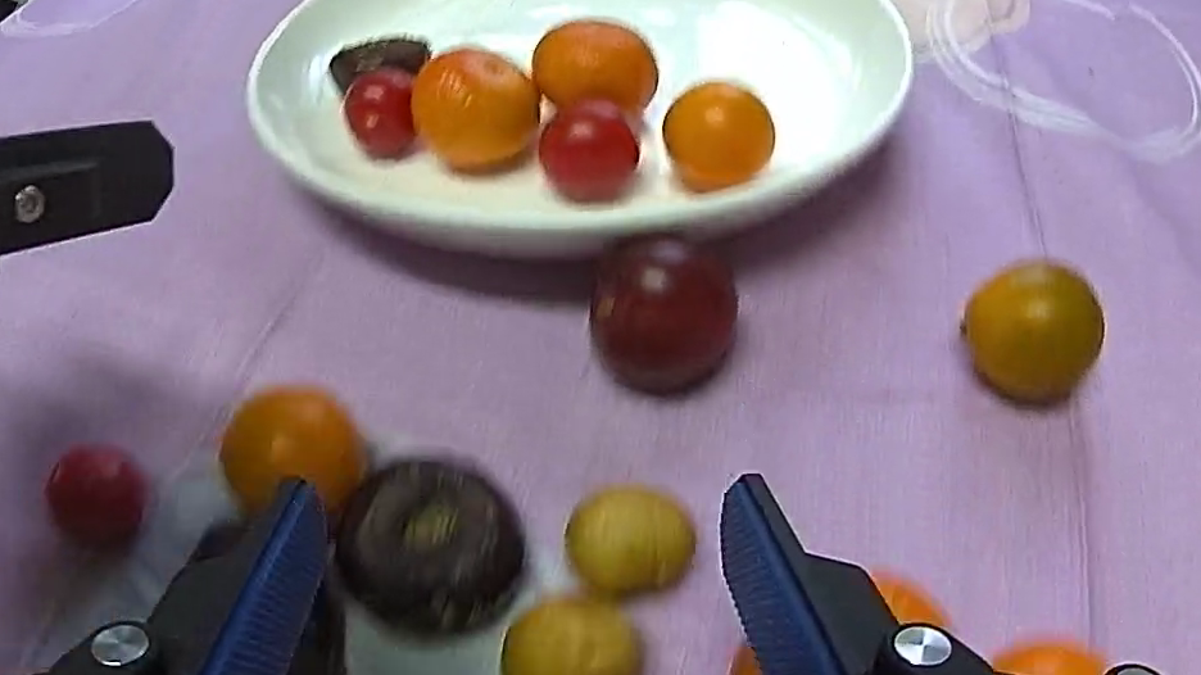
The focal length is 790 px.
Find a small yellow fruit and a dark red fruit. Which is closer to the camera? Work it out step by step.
Small yellow fruit: pixel (631, 540), depth ≈ 15.8 cm
Dark red fruit: pixel (660, 291), depth ≈ 19.3 cm
Compare the depths: 15.8 < 19.3
Closer: small yellow fruit
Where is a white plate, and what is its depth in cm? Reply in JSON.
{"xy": [730, 3], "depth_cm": 34.1}
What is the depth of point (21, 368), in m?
0.240
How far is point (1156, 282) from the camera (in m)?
0.201
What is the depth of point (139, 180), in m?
0.127
